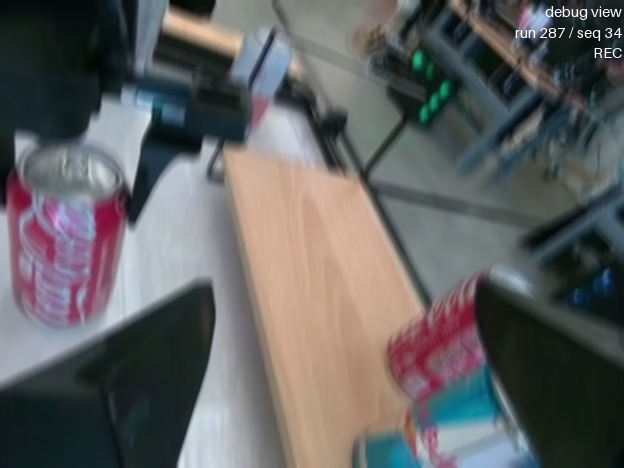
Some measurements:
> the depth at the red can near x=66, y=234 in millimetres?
231
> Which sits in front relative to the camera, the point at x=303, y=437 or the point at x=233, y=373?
point at x=303, y=437
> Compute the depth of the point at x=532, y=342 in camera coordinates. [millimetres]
83
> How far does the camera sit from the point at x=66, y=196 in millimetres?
223
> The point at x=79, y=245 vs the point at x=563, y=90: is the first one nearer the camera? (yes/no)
yes
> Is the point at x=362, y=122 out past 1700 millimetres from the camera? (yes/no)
yes
